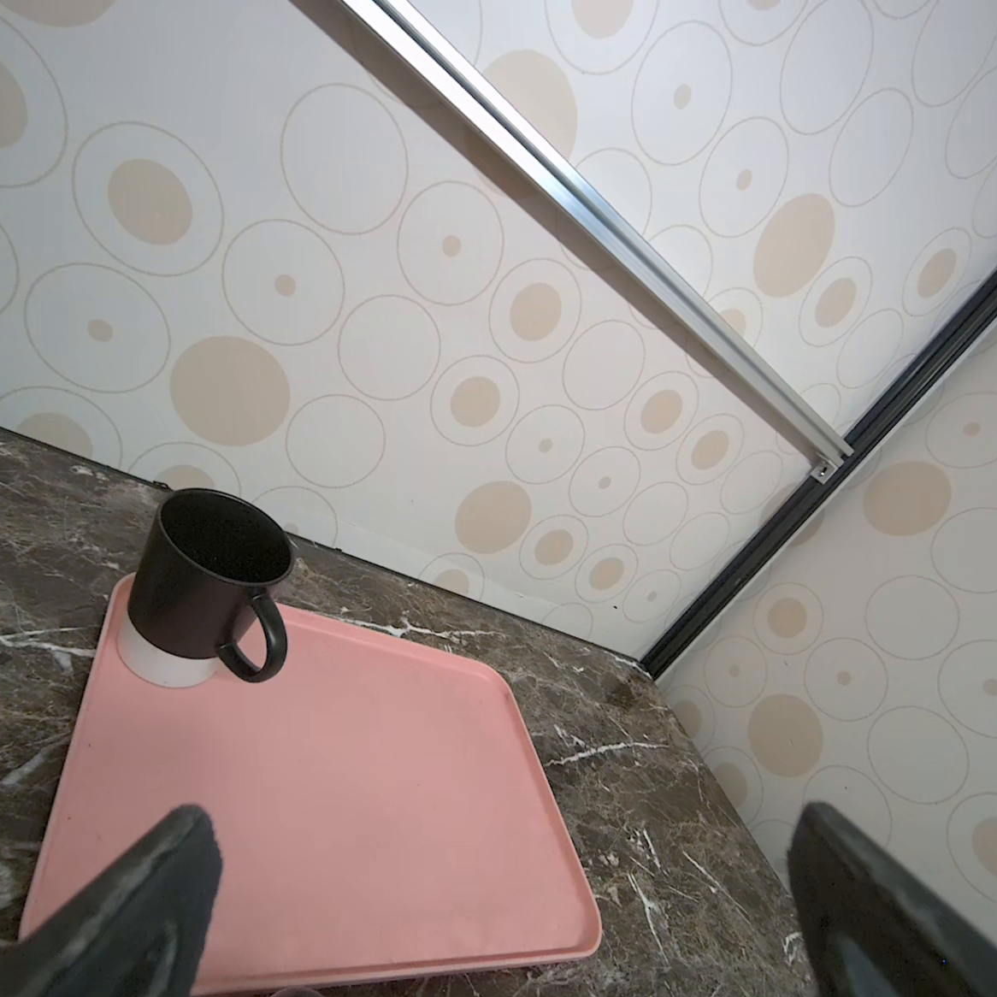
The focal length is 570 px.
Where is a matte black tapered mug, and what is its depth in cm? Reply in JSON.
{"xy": [218, 553], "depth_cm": 41.2}
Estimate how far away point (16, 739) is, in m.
0.310
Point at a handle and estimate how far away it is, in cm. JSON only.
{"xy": [263, 604], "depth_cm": 36.3}
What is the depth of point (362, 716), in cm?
47.2
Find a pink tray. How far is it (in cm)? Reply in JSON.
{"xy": [366, 778], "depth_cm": 42.7}
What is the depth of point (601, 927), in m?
0.442
